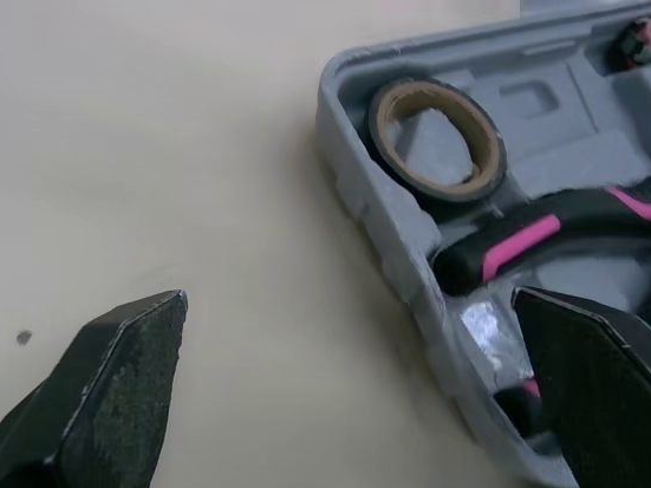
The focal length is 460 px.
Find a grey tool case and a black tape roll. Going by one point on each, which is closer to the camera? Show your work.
Grey tool case: at (579, 123), depth ≈ 16.2 cm
Black tape roll: at (398, 101), depth ≈ 13.6 cm
Depths: 13.6 < 16.2
Answer: black tape roll
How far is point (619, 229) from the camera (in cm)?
13.8
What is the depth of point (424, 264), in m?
0.114
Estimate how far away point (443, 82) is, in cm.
14.3
